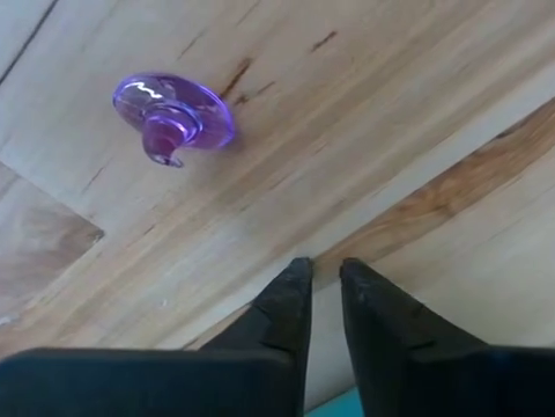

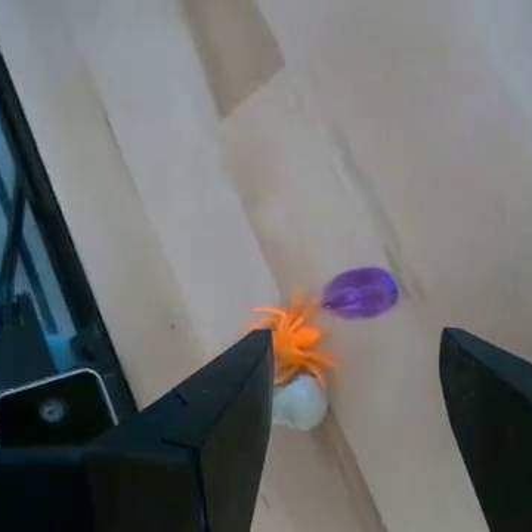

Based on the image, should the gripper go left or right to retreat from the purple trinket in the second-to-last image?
Right.
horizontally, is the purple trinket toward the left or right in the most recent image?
Right.
